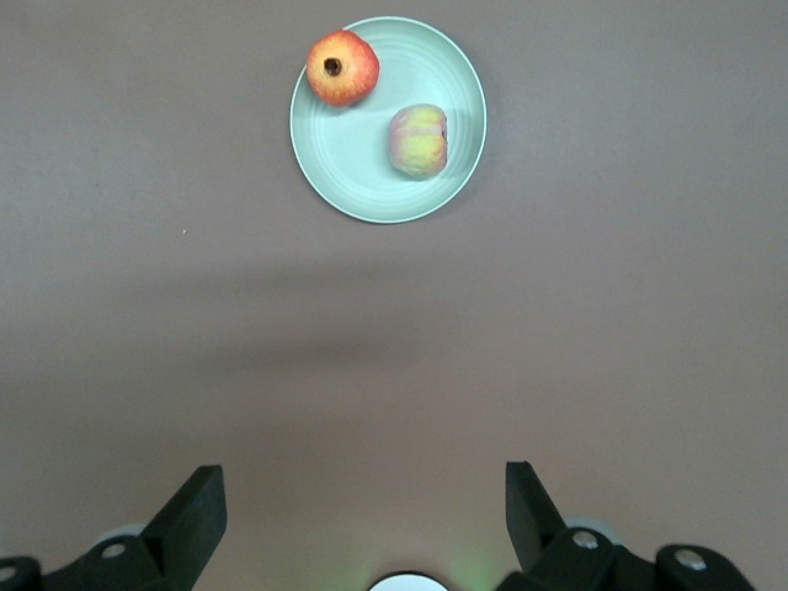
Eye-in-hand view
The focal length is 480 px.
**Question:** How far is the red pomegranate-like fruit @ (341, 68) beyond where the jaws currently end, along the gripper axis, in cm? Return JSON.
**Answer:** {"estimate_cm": 33.8}

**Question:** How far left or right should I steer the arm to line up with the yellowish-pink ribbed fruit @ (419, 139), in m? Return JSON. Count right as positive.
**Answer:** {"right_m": 0.038}

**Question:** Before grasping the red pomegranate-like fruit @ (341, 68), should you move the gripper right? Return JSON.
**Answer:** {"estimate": false}

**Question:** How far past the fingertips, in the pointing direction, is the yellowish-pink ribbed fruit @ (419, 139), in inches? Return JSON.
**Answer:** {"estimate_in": 14.2}

